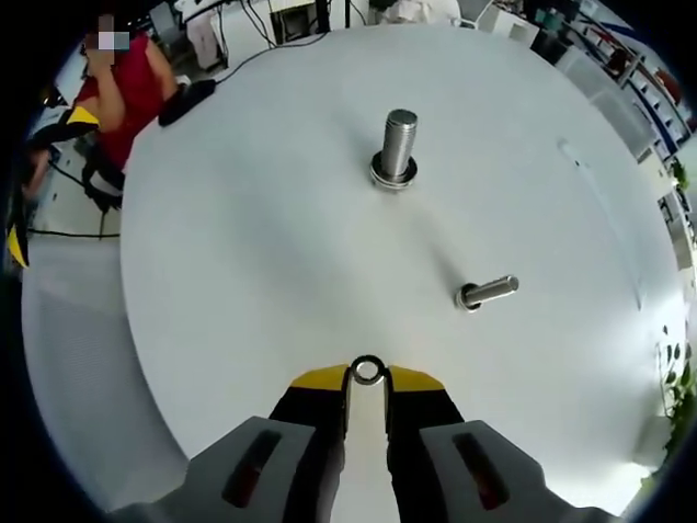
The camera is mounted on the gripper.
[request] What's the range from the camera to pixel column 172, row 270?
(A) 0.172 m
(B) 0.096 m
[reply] A
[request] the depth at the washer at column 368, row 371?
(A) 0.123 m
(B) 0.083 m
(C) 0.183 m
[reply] A
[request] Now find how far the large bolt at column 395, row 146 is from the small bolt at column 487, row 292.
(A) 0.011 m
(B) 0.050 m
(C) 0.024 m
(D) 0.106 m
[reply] D
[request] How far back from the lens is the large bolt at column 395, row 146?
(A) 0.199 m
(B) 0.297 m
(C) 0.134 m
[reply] C
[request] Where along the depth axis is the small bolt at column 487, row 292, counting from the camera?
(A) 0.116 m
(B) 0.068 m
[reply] A
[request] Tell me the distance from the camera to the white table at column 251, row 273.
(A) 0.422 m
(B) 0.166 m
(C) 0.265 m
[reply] B
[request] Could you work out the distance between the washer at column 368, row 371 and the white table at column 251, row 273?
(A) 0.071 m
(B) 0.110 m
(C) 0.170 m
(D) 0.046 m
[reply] B
